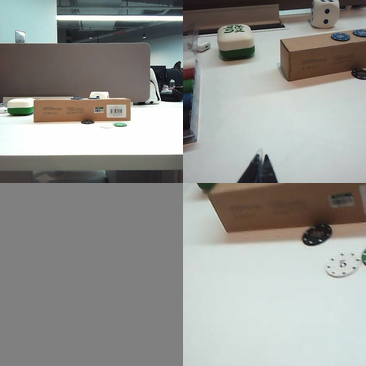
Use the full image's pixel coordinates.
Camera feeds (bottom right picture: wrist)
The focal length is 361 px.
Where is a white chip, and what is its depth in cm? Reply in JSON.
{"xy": [344, 263], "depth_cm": 41.0}
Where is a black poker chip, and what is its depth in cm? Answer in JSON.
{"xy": [316, 234], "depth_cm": 46.7}
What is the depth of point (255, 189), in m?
0.48
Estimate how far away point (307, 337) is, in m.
0.36
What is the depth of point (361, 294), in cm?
37.2
